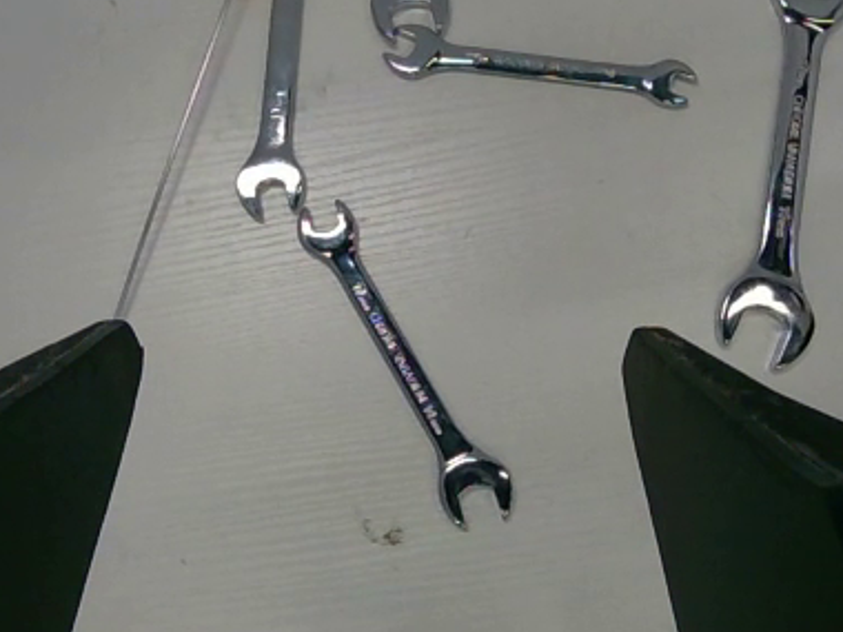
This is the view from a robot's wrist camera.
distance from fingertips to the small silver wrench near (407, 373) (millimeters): 206
